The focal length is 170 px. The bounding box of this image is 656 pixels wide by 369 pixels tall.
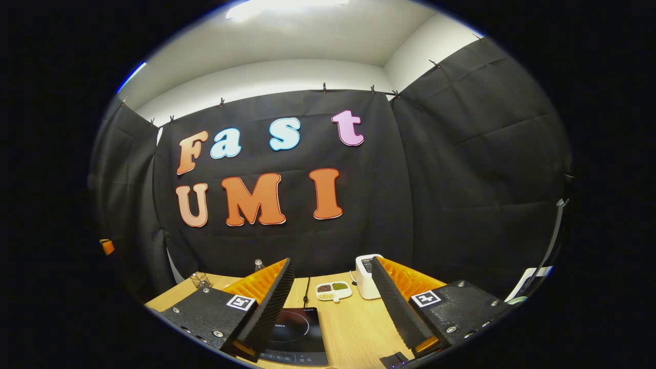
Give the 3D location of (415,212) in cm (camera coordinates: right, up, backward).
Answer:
(55.1, -17.3, -92.3)

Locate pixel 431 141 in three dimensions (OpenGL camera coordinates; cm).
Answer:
(60.2, 31.3, -77.7)

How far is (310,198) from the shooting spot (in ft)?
2.920

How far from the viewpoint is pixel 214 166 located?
0.824 metres

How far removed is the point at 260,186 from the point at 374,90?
1.205 m

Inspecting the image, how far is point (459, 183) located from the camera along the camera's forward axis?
0.617m

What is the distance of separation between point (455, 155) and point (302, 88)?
1162mm

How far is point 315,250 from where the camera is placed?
870mm

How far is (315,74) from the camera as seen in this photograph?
4.782 ft

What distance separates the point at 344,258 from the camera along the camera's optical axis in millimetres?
893

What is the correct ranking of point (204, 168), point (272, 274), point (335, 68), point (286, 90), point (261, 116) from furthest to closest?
point (335, 68), point (286, 90), point (261, 116), point (204, 168), point (272, 274)

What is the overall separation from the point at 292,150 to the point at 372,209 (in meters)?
0.606

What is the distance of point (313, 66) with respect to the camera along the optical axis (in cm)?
150.7

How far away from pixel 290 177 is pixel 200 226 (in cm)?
70.2

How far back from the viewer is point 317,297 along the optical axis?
55.9cm

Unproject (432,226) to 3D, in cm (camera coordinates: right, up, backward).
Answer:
(60.0, -24.8, -78.5)

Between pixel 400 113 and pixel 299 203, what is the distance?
98.5 cm

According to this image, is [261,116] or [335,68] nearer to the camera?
[261,116]

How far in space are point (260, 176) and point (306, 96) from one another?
0.704 meters

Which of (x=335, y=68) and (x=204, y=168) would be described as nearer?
(x=204, y=168)

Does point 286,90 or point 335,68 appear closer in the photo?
point 286,90

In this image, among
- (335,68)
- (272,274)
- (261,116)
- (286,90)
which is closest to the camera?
(272,274)

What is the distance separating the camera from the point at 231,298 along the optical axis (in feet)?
0.202
